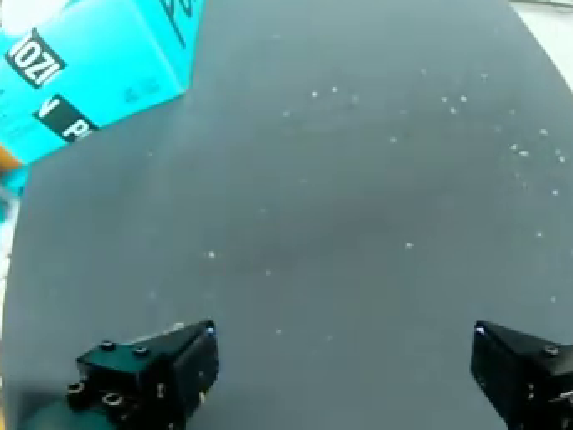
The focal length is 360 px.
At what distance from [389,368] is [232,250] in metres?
0.15

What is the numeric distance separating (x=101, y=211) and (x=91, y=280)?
0.07 metres

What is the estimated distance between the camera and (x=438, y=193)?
0.26m

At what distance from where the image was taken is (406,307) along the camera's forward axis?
0.751 ft

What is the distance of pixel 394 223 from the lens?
255 mm

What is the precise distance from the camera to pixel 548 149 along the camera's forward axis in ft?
0.81

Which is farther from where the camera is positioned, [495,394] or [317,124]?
[317,124]

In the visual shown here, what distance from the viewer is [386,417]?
202 millimetres

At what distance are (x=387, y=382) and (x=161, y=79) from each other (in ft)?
1.15

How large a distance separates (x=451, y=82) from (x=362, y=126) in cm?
10.3

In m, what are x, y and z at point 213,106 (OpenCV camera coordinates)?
(-0.078, -0.111, 0.351)

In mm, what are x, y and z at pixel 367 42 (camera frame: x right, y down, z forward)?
(83, -187, 343)

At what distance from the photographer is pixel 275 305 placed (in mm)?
252

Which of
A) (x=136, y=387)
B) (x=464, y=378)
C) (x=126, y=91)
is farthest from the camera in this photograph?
(x=126, y=91)

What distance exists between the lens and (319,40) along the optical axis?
1.182 ft

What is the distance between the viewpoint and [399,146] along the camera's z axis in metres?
0.28

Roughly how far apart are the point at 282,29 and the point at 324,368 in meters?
0.36

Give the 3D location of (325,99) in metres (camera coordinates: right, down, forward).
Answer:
(0.035, -0.109, 0.320)

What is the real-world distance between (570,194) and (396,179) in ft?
0.51

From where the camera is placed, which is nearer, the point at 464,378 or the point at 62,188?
the point at 464,378

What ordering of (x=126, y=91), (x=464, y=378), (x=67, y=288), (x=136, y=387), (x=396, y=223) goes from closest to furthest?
1. (x=136, y=387)
2. (x=464, y=378)
3. (x=396, y=223)
4. (x=67, y=288)
5. (x=126, y=91)

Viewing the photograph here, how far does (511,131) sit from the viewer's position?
262 mm

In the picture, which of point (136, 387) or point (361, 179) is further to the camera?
point (361, 179)
